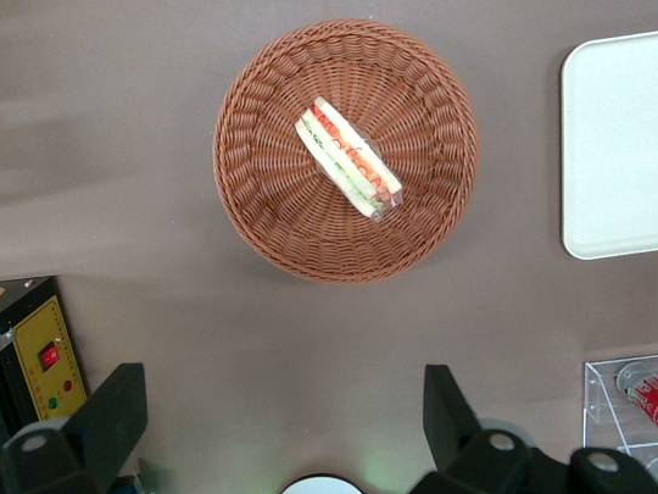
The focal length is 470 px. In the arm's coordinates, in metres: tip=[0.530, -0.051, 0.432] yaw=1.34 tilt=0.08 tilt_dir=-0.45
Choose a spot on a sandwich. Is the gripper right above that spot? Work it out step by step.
Sandwich: at (349, 159)
Going straight down, the gripper lands at: (317, 178)
Error right in the image ≈ 0.035 m
Error up in the image ≈ 0.032 m
Image right, in the arm's axes = (cos(yaw), sin(yaw)) = (cos(1.34), sin(1.34)) = (0.229, 0.973)
Image up, in the arm's axes = (-sin(yaw), cos(yaw)) = (-0.973, 0.229)
Move = error right * image right + error up * image up = 0.035 * (0.229, 0.973) + 0.032 * (-0.973, 0.229) = (-0.023, 0.041) m
Target = tip + move = (0.530, -0.051) + (-0.023, 0.041) = (0.507, -0.010) m
Distance to move = sqrt((-0.023)^2 + 0.041^2) = 0.047 m
Lined up (within 0.02 m)? 0.047 >= 0.02, so no
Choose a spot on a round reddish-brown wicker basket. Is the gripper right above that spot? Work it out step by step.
Round reddish-brown wicker basket: at (260, 200)
Going straight down, the gripper lands at: (317, 178)
Error right in the image ≈ -0.070 m
Error up in the image ≈ -0.026 m
Image right, in the arm's axes = (cos(yaw), sin(yaw)) = (cos(1.34), sin(1.34)) = (0.229, 0.973)
Image up, in the arm's axes = (-sin(yaw), cos(yaw)) = (-0.973, 0.229)
Move = error right * image right + error up * image up = -0.070 * (0.229, 0.973) + (-0.026) * (-0.973, 0.229) = (0.009, -0.074) m
Target = tip + move = (0.530, -0.051) + (0.009, -0.074) = (0.539, -0.125) m
Distance to move = sqrt(0.009^2 + (-0.074)^2) = 0.075 m
Lined up (within 0.02 m)? 0.075 >= 0.02, so no
